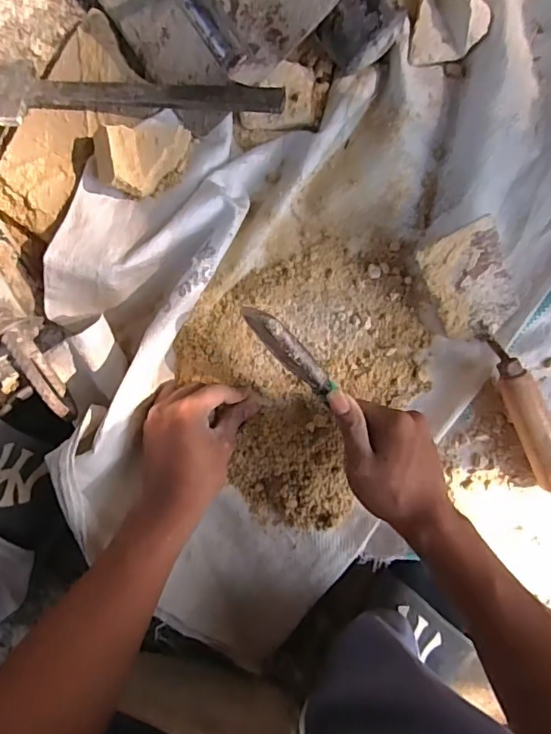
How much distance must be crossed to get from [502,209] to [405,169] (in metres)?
0.096

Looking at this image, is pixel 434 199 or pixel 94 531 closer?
pixel 94 531

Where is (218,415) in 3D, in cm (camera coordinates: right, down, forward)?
(-5.4, 4.5, 48.9)

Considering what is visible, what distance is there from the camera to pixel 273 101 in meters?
0.438

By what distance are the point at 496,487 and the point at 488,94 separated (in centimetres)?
36.4

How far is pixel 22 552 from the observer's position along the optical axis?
46.6 centimetres

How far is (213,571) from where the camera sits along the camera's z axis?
52.5cm

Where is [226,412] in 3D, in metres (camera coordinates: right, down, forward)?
(-0.046, 0.042, 0.488)

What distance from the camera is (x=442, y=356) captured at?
0.532m

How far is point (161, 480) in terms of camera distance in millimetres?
424

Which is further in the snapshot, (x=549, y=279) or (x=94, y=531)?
(x=549, y=279)

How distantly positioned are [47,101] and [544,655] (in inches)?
22.95

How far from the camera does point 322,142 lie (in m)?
0.484

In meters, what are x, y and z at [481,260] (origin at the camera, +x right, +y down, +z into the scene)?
(0.183, -0.094, 0.482)

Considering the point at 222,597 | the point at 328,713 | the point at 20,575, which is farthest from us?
the point at 222,597

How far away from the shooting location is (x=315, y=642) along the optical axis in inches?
21.22

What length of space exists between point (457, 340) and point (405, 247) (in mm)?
104

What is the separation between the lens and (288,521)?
0.520 meters

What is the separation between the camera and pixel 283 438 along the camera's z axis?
503 mm

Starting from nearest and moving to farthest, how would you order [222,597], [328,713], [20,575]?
[328,713]
[20,575]
[222,597]

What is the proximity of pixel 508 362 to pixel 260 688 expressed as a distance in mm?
401

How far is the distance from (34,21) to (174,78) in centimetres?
14.7
